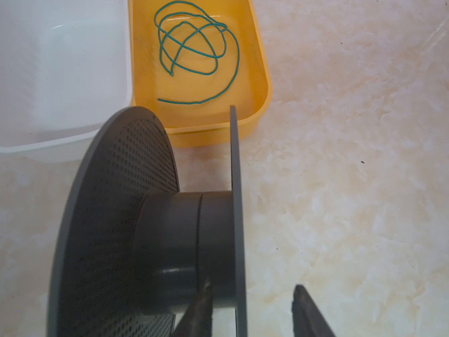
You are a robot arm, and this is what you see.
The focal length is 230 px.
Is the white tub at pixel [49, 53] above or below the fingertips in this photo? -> Above.
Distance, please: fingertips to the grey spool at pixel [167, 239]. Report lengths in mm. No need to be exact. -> 51mm.
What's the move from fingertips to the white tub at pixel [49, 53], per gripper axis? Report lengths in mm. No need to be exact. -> 295mm left, 79mm up and 318mm forward.
